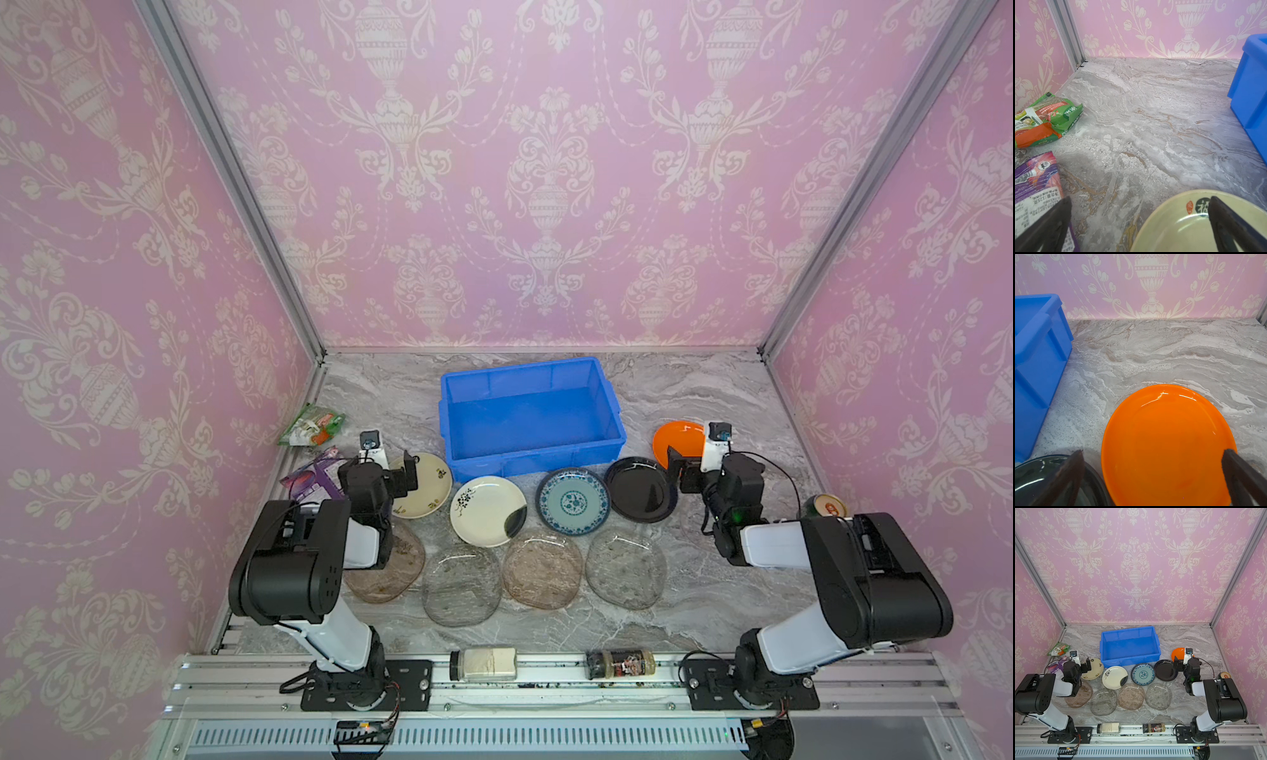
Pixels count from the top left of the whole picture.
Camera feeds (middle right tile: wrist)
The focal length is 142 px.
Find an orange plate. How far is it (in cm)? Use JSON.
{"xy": [1168, 428], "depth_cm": 18.8}
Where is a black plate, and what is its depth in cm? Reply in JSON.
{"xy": [1026, 476], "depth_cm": 14.5}
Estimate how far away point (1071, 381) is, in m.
0.247
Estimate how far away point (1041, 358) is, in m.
0.194
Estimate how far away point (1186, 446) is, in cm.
17.3
